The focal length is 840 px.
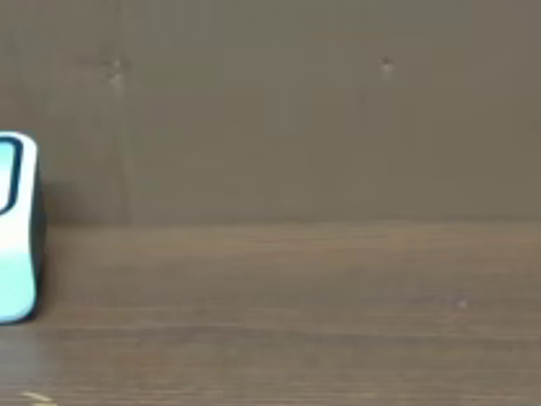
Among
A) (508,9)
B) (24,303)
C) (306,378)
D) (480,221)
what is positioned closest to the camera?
(306,378)

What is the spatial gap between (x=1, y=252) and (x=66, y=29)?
18.9 centimetres

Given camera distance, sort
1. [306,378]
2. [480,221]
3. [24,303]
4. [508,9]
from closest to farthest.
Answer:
[306,378]
[24,303]
[508,9]
[480,221]

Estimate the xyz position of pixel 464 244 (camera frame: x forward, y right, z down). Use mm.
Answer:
(595, 134, 30)

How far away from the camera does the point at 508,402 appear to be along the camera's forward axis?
423 millimetres

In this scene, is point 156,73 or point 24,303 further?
point 156,73

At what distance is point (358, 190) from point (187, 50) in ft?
0.53

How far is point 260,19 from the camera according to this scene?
0.59 m

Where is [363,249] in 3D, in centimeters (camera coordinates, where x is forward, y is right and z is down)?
(59.4, 6.4, 3.3)

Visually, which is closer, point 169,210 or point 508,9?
point 508,9

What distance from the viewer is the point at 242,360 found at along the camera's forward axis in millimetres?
468

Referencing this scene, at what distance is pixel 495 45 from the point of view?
58.5 cm

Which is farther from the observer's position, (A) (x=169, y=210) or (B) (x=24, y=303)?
(A) (x=169, y=210)

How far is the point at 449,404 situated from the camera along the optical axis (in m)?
0.42

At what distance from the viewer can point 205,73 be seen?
0.61 meters

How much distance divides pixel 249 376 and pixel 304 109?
230 mm

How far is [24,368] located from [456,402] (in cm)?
23.8

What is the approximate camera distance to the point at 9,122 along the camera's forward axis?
0.64 meters

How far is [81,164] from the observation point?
64.5 centimetres

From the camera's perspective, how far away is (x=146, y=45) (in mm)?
606

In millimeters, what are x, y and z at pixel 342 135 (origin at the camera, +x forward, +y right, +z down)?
(617, 51, -48)

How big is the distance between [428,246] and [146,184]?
21.7 centimetres

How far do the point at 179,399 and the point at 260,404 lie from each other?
0.04 meters
